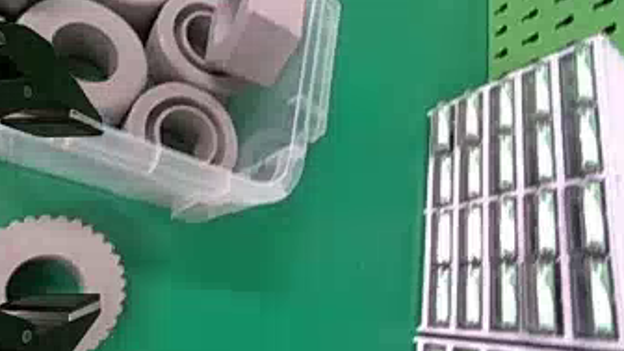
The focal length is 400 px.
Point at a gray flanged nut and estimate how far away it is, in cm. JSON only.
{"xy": [175, 110], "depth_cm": 34.7}
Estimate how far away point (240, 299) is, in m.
0.405
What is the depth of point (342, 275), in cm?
47.9
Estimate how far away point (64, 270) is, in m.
0.327
